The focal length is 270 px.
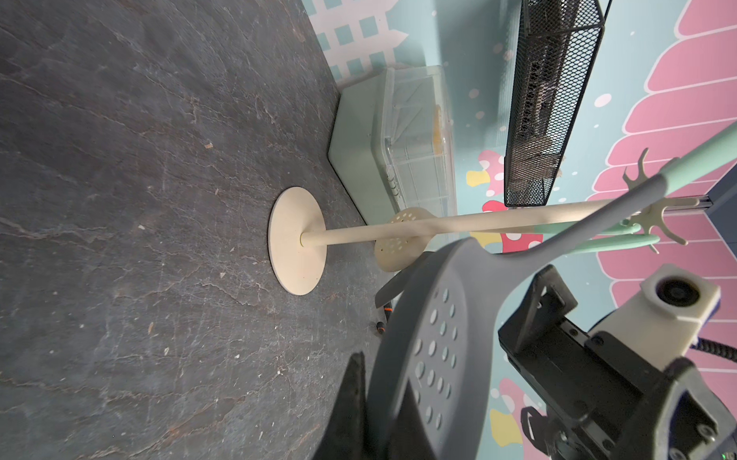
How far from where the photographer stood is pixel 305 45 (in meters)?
0.43

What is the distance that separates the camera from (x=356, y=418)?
6.8 cm

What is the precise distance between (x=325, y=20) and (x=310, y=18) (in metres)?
0.03

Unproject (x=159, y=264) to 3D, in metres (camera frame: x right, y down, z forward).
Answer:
(-0.154, 0.024, 0.202)

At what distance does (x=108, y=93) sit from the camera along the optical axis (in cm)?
17.7

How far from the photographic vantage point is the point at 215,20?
260 millimetres

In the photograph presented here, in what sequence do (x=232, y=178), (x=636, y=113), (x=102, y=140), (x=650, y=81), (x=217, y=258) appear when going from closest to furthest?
(x=102, y=140) < (x=217, y=258) < (x=232, y=178) < (x=650, y=81) < (x=636, y=113)

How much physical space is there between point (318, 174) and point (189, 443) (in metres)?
0.34

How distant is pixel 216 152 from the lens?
0.25 metres

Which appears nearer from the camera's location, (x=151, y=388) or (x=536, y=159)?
(x=151, y=388)

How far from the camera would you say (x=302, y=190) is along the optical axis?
38.3cm

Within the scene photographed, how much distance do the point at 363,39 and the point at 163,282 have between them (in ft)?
1.68

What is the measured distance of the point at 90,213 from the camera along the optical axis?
0.17 m

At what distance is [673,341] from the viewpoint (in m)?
0.18

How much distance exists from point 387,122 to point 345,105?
0.13 meters

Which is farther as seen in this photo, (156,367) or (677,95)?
(677,95)

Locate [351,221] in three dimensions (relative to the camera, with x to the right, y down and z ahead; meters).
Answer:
(-0.034, -0.018, 0.570)

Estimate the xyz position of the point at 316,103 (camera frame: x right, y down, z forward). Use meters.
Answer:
(-0.089, -0.206, 0.453)

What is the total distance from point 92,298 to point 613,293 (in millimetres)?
1053

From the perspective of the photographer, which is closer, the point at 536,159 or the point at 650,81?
the point at 536,159

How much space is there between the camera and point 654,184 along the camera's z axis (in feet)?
0.43

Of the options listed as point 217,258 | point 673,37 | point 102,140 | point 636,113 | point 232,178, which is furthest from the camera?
point 636,113

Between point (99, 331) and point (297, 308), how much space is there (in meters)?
0.21
